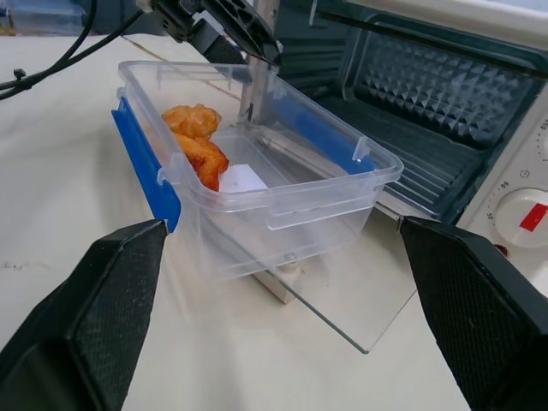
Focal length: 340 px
The depth of the spot at pixel 337,95 is 50 cm.
distance from the spot at pixel 286,149 to the container at 257,162 is roughly 3 cm
The range from the camera to the container at 257,162 is 36 cm.
Comparing the spot at pixel 358,92 and the spot at pixel 259,362, the smaller distance from the camera belongs to the spot at pixel 259,362.
